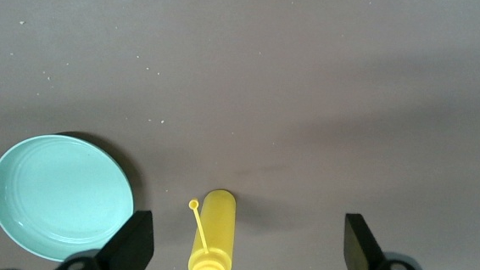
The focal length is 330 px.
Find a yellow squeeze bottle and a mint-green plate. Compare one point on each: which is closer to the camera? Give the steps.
Yellow squeeze bottle: at (209, 261), depth ≈ 34.8 cm
Mint-green plate: at (66, 199), depth ≈ 48.4 cm
Compare the depths: 34.8 < 48.4
Answer: yellow squeeze bottle
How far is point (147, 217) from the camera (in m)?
0.144
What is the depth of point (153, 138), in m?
0.471
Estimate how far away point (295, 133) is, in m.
0.471
